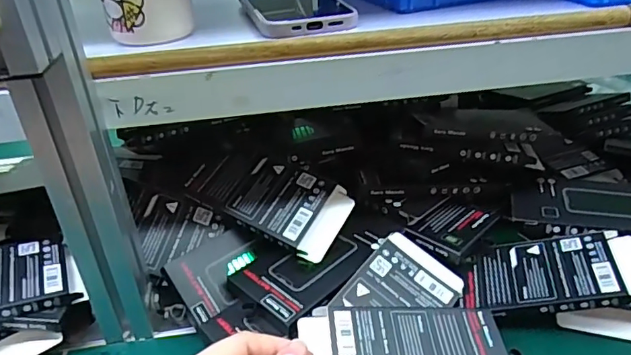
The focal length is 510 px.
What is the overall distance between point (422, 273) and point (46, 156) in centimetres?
30.2

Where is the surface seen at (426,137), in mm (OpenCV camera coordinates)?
(111, -40, 506)

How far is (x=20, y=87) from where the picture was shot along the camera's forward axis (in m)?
0.316

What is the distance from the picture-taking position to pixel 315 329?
1.229 feet

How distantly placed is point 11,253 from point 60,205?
11.9cm

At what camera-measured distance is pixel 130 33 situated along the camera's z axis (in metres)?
0.368

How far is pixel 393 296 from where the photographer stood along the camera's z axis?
412mm

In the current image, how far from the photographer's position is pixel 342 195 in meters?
0.474

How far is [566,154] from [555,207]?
4.06 inches

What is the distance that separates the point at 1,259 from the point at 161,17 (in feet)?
0.815

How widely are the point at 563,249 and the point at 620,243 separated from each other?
1.73 inches

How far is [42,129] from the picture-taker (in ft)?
1.096

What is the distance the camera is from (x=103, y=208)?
0.371 meters

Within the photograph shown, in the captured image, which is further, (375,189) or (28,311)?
(375,189)

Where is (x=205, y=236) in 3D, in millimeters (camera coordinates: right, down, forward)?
(-102, 55, 472)

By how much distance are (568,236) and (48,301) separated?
1.458 feet

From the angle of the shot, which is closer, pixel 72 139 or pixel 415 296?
pixel 72 139

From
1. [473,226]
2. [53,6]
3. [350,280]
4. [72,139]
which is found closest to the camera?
[53,6]

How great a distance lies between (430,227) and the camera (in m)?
0.480

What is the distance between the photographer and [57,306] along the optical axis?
407mm

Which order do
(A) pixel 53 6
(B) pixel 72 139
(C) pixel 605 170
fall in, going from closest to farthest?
1. (A) pixel 53 6
2. (B) pixel 72 139
3. (C) pixel 605 170

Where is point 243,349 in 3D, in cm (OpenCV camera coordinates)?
(-4.0, 9.5, 27.9)

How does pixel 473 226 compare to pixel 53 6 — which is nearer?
pixel 53 6
